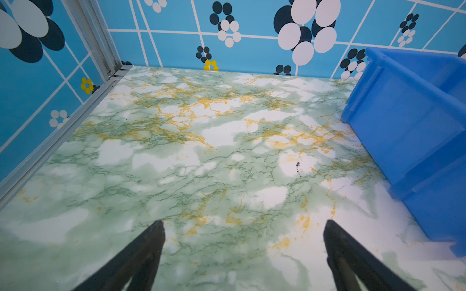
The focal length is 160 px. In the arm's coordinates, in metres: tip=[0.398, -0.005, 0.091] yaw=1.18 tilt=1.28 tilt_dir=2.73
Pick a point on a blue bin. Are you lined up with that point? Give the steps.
Blue bin: pixel (405, 110)
Going straight down, the gripper lands at: (233, 263)
Error right in the image ≈ 0.204 m
Error up in the image ≈ 0.132 m
Image right, in the arm's axes = (cos(yaw), sin(yaw)) = (cos(1.18), sin(1.18)) = (0.381, 0.925)
Image up, in the arm's axes = (-sin(yaw), cos(yaw)) = (-0.925, 0.381)
Move = error right × image right + error up × image up = 0.204 × (0.381, 0.925) + 0.132 × (-0.925, 0.381) = (-0.044, 0.239) m
Target = tip + move = (0.398, -0.005) + (-0.044, 0.239) = (0.354, 0.234) m
Length of the move = √((-0.044)² + 0.239²) = 0.243 m
Lined up (within 0.02 m)? 0.243 ≥ 0.02, so no
